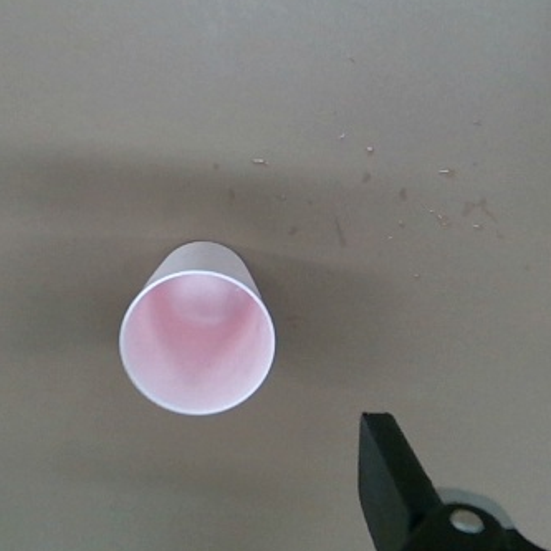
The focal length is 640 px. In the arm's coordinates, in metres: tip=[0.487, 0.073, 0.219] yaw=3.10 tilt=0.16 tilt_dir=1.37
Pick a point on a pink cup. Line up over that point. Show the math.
Pink cup: pixel (192, 300)
Where the gripper would land: (205, 198)
Offset right in the picture ~ -0.008 m
Offset up in the picture ~ -0.063 m
Picture right, in the arm's axes = (cos(yaw), sin(yaw)) = (cos(3.10), sin(3.10)) = (-0.999, 0.042)
Picture up, in the arm's axes = (-sin(yaw), cos(yaw)) = (-0.042, -0.999)
Move = offset right * picture right + offset up * picture up = -0.008 * (-0.999, 0.042) + (-0.063) * (-0.042, -0.999) = (0.011, 0.063) m
Goal = tip + move = (0.487, 0.073) + (0.011, 0.063) = (0.498, 0.136) m
Distance to move = sqrt(0.011**2 + 0.063**2) = 0.064 m
Already lined up (within 0.02 m)? 0.064 >= 0.02, so no
